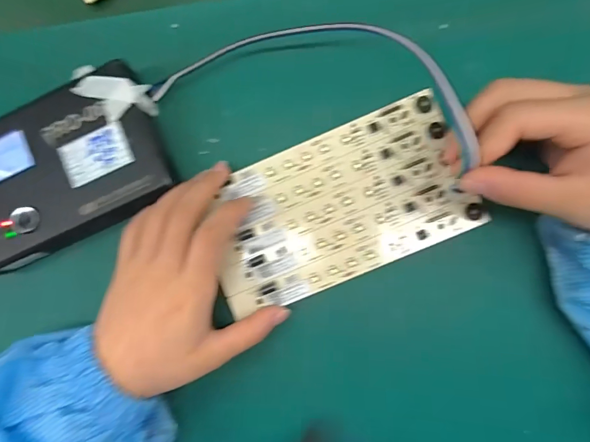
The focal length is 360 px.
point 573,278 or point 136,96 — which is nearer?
point 573,278

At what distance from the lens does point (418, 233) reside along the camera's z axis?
0.246m

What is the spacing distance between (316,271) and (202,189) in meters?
0.095

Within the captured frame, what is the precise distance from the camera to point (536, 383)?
0.242 metres

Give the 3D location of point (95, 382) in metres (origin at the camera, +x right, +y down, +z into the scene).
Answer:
(-0.116, 0.094, 0.210)

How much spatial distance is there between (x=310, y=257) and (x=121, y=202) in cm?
13.4

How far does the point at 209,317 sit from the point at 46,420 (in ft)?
0.331

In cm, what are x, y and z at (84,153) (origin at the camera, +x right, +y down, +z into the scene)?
(-14.4, -4.6, 24.7)

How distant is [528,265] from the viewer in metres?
0.244

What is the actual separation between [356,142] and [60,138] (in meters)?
0.206

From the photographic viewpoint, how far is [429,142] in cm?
24.8

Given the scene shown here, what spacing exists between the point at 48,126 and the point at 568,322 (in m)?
0.372

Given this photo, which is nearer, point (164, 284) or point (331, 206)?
point (164, 284)

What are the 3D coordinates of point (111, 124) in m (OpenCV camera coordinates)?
(-0.125, -0.066, 0.248)

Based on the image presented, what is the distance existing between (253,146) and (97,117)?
108 mm

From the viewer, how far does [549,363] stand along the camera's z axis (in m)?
0.240

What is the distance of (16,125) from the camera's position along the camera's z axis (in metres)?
0.260

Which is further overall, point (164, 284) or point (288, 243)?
point (288, 243)

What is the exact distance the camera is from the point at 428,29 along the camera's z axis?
0.915ft

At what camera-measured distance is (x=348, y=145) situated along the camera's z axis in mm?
251

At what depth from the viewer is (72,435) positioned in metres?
0.199
